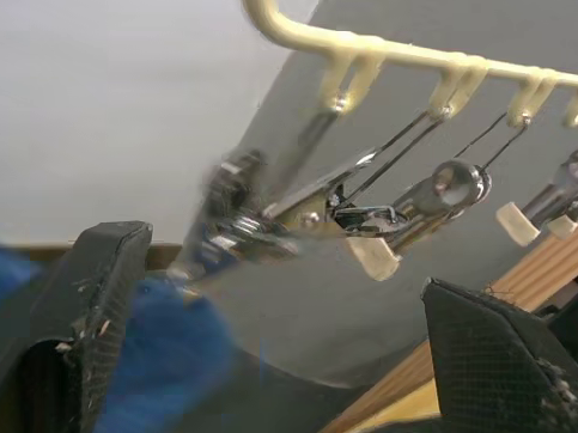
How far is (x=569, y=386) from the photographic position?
2.69 inches

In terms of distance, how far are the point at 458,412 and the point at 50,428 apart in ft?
0.226

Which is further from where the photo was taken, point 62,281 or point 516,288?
point 516,288

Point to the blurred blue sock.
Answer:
[164,361]

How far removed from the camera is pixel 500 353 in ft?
0.256

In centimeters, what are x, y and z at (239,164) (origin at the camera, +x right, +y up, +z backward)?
(-2.0, 2.1, -18.9)

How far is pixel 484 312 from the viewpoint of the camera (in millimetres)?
85

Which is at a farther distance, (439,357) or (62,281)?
(439,357)

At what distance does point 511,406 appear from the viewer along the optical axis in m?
0.073

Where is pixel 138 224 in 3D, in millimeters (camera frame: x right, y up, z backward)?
(-30, -2, -91)

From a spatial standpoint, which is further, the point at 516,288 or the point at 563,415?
the point at 516,288

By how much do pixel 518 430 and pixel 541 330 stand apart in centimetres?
1.7

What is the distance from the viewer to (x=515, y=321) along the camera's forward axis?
81 millimetres

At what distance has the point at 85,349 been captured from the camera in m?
0.060

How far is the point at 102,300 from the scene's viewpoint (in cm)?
6.6

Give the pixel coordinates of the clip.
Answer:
[272, 211]

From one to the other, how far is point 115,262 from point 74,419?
2.4 centimetres

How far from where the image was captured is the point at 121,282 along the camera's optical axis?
0.074 meters
